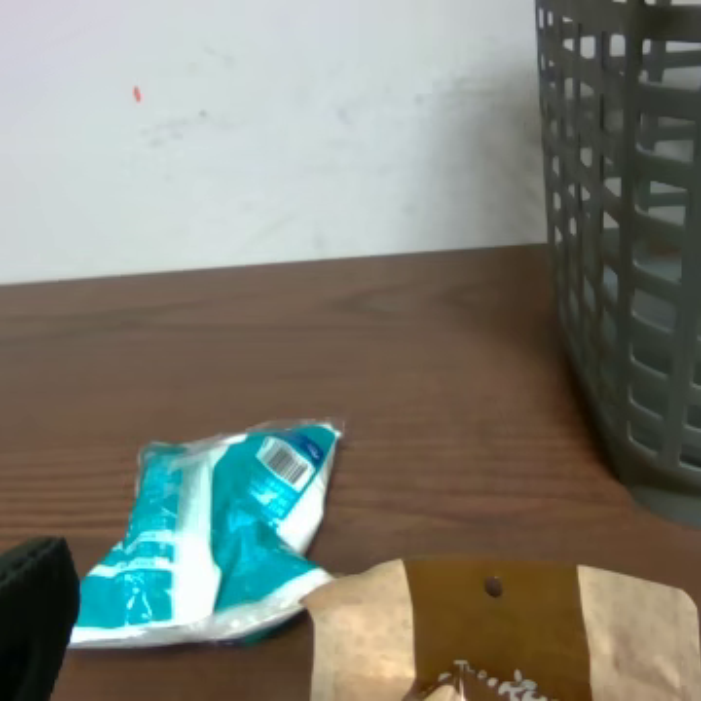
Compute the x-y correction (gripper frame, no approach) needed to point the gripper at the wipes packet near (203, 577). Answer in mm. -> 69 mm to the left, then 125 mm down.
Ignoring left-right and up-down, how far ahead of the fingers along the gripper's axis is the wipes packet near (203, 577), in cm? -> 12.0 cm.
